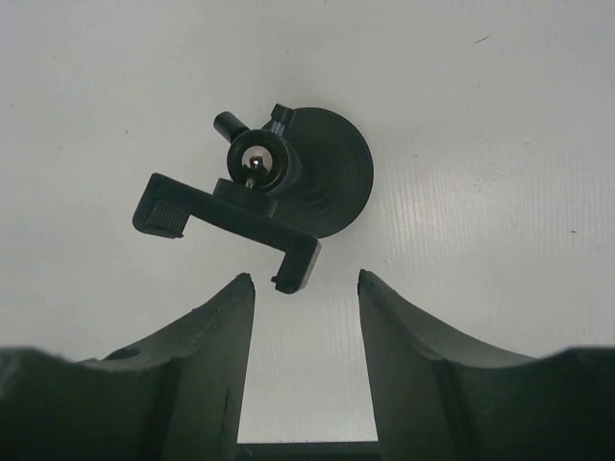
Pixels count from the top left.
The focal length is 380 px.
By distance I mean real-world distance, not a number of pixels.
Work out how far pixel (128,343) is from pixel (138,105). Roughly is fine.
9 in

From where this photo was taken, how far away is pixel (3,310)? Roughly is fine.
15 in

depth from camera for pixel (138,105)
Roughly is fine.
13 in

Could you tell me how far apart pixel (301,342) and pixel (3,310) really are? Roughly is fine.
12 in

I want to know how far pixel (130,215) is from the camera. Roughly is fine.
14 in

How much distance lies between pixel (175,256) and pixel (130,215), point to point? Roughly is fine.
2 in

Estimate depth: pixel (177,135). Roughly is fine.
13 in

